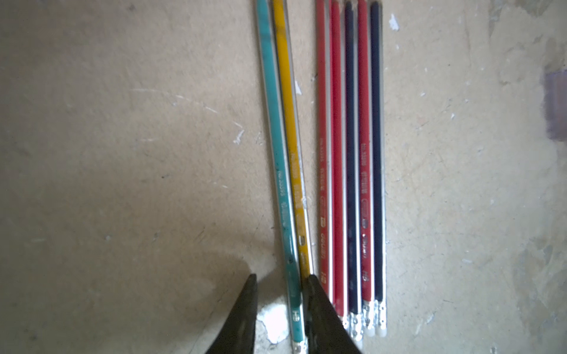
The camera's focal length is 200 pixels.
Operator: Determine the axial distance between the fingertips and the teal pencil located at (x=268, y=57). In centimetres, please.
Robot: About 5 cm, forward only.
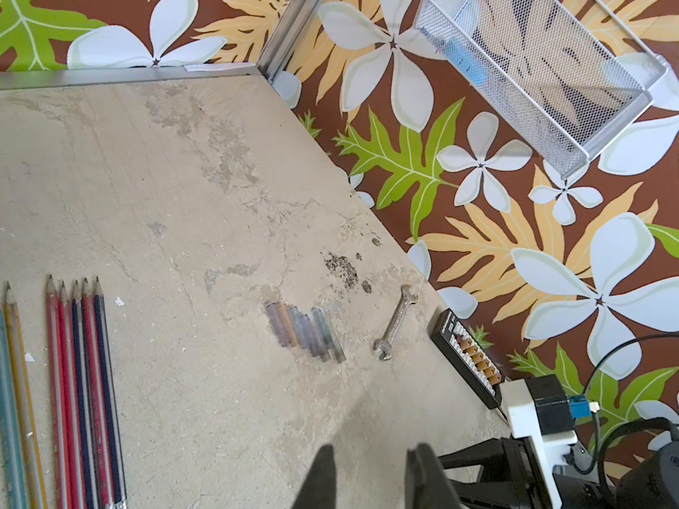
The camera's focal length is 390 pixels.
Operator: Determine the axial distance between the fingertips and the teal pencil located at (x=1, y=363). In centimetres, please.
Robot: About 15 cm, forward only.
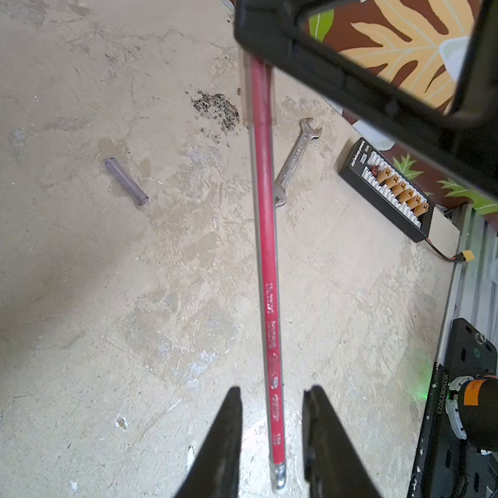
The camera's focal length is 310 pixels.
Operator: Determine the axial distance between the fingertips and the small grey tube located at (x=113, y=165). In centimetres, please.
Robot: About 21 cm, forward only.
